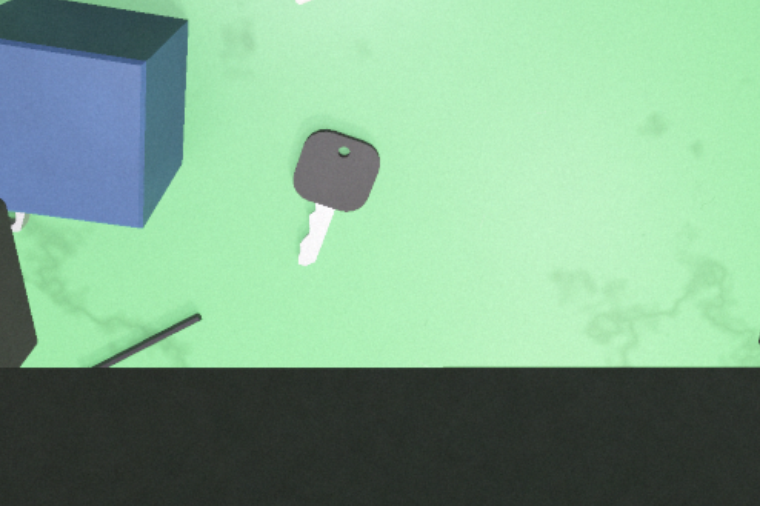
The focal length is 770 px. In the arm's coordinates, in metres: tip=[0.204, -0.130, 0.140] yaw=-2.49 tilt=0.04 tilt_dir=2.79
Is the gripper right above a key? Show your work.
Key: at (333, 182)
Going straight down, the gripper lands at: (392, 31)
Error right in the image ≈ -0.022 m
Error up in the image ≈ -0.051 m
Image right, in the arm's axes = (cos(yaw), sin(yaw)) = (cos(-2.49), sin(-2.49)) = (-0.795, -0.606)
Image up, in the arm's axes = (-sin(yaw), cos(yaw)) = (0.606, -0.795)
Move = error right · image right + error up · image up = -0.022 · (-0.795, -0.606) + (-0.051) · (0.606, -0.795) = (-0.013, 0.054) m
Target = tip + move = (0.204, -0.130) + (-0.013, 0.054) = (0.191, -0.076) m
Length of the move = √((-0.013)² + 0.054²) = 0.056 m
Lined up (within 0.02 m)? 0.056 ≥ 0.02, so no
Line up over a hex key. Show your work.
Hex key: at (150, 340)
Going straight down, the gripper lands at: (392, 31)
Error right in the image ≈ -0.093 m
Error up in the image ≈ -0.117 m
Image right, in the arm's axes = (cos(yaw), sin(yaw)) = (cos(-2.49), sin(-2.49)) = (-0.795, -0.606)
Image up, in the arm's axes = (-sin(yaw), cos(yaw)) = (0.606, -0.795)
Move = error right · image right + error up · image up = -0.093 · (-0.795, -0.606) + (-0.117) · (0.606, -0.795) = (0.003, 0.149) m
Target = tip + move = (0.204, -0.130) + (0.003, 0.149) = (0.207, 0.019) m
Length of the move = √(0.003² + 0.149²) = 0.149 m
Lined up before the move (within 0.02 m)? 0.149 ≥ 0.02, so no
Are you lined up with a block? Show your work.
Block: at (68, 108)
Going straight down, the gripper lands at: (392, 31)
Error right in the image ≈ -0.085 m
Error up in the image ≈ -0.008 m
Image right, in the arm's axes = (cos(yaw), sin(yaw)) = (cos(-2.49), sin(-2.49)) = (-0.795, -0.606)
Image up, in the arm's axes = (-sin(yaw), cos(yaw)) = (0.606, -0.795)
Move = error right · image right + error up · image up = -0.085 · (-0.795, -0.606) + (-0.008) · (0.606, -0.795) = (0.063, 0.058) m
Target = tip + move = (0.204, -0.130) + (0.063, 0.058) = (0.267, -0.072) m
Length of the move = √(0.063² + 0.058²) = 0.086 m
Lined up (within 0.02 m)? 0.086 ≥ 0.02, so no
